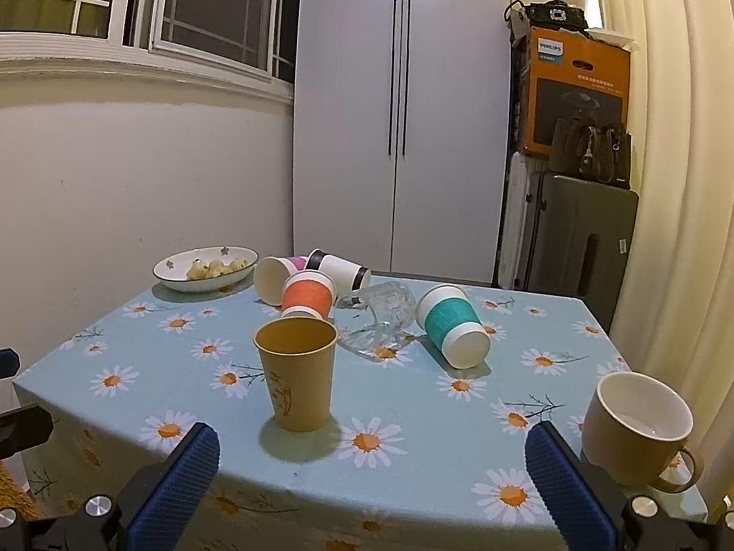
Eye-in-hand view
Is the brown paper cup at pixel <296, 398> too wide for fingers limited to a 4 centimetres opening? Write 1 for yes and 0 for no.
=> 1
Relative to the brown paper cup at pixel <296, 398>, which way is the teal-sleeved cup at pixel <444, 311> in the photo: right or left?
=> Right.
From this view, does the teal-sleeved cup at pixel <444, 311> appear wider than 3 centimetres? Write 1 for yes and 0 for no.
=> 1
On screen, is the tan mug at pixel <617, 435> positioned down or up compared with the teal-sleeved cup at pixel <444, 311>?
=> Down.
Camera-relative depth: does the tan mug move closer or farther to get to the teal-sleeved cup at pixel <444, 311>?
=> Farther.
